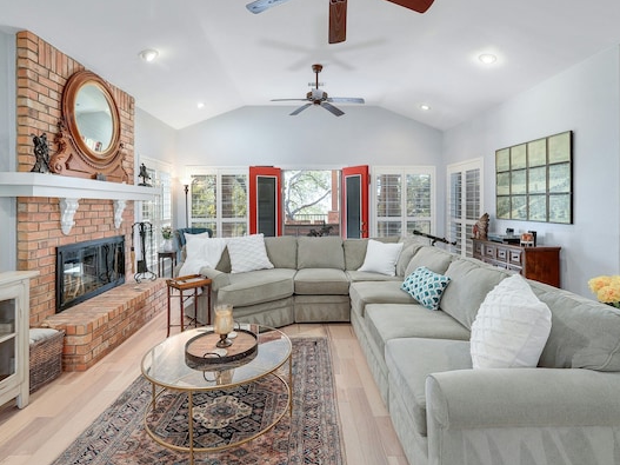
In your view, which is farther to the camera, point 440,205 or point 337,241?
point 440,205

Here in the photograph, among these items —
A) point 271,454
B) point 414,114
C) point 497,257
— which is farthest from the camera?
point 414,114

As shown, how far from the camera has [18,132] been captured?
2.93 metres

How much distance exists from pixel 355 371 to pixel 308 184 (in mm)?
8779

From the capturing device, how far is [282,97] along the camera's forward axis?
20.5 feet

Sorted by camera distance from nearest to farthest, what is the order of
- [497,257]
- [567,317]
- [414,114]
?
[567,317] < [497,257] < [414,114]

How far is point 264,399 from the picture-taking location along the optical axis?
2.44 m

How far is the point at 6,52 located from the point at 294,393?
332 cm

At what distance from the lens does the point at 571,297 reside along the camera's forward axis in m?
1.75

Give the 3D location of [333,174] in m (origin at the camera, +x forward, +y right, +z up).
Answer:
(11.16, 0.70, 1.71)

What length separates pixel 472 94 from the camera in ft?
16.5

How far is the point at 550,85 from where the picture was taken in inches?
160

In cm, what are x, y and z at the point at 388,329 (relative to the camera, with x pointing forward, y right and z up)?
(237, 50, -61)

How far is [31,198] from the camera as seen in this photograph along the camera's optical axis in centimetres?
297

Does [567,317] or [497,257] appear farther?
[497,257]

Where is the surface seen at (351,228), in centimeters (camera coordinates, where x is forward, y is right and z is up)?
(697, 76, 7)

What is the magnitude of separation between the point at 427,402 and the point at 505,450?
31 cm

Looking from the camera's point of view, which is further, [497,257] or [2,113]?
[497,257]

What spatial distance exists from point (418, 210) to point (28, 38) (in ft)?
19.2

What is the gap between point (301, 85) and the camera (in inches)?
220

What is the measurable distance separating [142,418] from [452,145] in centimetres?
608

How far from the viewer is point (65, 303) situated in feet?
11.0

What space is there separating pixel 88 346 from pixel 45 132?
5.91ft
